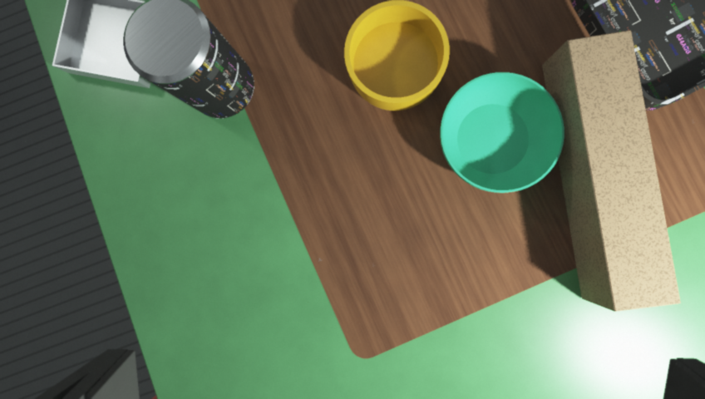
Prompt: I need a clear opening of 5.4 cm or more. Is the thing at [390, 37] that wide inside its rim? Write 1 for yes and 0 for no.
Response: 1

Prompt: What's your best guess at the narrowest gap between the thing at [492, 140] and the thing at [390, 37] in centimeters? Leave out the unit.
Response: 1.8

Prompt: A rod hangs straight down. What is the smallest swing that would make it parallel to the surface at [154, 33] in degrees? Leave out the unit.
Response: 90

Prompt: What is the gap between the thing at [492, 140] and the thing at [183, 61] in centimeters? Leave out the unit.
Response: 18.2

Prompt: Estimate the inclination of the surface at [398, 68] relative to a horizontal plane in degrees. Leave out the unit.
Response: 0

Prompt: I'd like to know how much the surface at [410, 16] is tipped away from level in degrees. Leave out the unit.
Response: 87

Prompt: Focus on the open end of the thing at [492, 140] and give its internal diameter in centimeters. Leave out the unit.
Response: 10.2

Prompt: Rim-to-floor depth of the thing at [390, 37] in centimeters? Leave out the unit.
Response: 3.1

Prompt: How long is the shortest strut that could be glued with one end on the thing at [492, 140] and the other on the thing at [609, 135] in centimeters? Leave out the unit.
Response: 0.5

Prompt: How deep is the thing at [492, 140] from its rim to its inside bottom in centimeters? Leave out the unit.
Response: 3.2

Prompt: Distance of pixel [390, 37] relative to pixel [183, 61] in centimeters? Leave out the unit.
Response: 20.0

